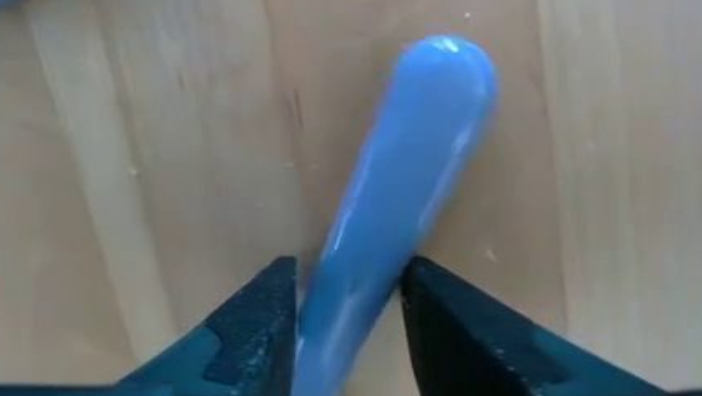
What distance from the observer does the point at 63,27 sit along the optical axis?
97 millimetres

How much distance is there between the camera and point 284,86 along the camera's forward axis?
0.101 meters

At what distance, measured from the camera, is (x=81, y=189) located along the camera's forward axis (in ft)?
0.351

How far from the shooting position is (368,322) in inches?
4.27

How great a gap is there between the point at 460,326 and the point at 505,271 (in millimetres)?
37

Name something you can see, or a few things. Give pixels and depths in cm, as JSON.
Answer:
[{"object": "blue handle", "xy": [401, 178], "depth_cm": 9.9}]

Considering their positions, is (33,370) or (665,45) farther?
(33,370)

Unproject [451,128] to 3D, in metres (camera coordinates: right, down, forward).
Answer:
(0.017, -0.012, 0.095)

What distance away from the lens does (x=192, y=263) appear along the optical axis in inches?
4.40

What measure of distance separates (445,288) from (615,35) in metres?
0.055

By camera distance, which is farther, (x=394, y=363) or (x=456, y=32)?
(x=394, y=363)

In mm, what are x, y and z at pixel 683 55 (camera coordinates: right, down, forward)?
(59, -25, 99)

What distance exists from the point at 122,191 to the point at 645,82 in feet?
0.338

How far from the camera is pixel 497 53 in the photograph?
0.099 m

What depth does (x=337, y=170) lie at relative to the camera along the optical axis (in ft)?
0.347

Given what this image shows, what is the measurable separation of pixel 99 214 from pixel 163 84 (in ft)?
0.104

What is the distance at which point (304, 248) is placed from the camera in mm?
111
